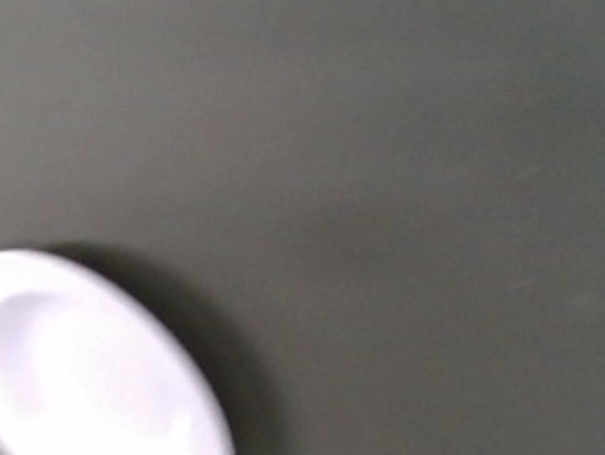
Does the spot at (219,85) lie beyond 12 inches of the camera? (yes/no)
yes

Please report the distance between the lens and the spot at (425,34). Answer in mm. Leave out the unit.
374

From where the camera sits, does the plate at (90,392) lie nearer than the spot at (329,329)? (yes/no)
no

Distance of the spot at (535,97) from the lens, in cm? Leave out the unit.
36.6

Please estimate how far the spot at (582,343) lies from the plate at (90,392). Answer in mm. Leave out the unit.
322

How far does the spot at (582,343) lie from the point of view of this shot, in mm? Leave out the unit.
406

